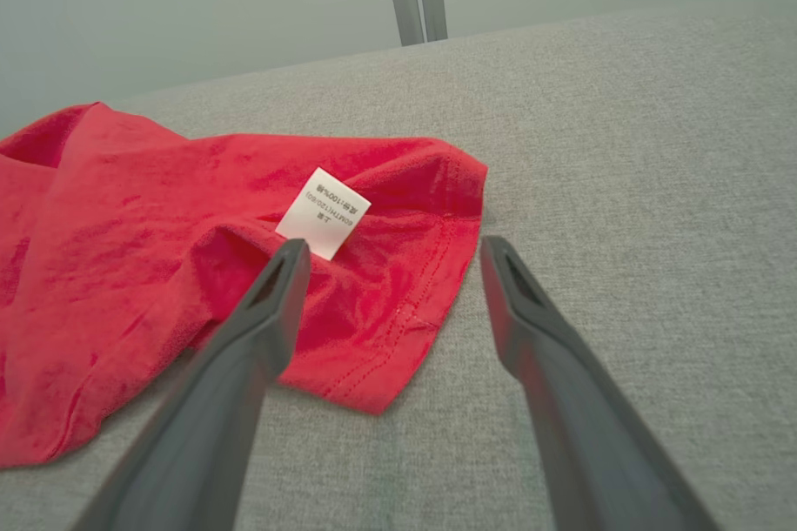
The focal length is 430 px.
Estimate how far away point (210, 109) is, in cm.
36.2
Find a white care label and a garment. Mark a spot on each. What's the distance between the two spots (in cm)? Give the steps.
White care label: at (327, 210), depth ≈ 17.0 cm
Garment: at (60, 258), depth ≈ 18.8 cm
Gap in the image plane ≈ 12.4 cm
Depth gap = 18.8 - 17.0 = 1.8 cm
Total distance = √(gap in the image plane² + depth gap²) = √(12.4² + 1.8²) = 12.5 cm
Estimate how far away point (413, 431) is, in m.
0.144
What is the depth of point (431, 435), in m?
0.142
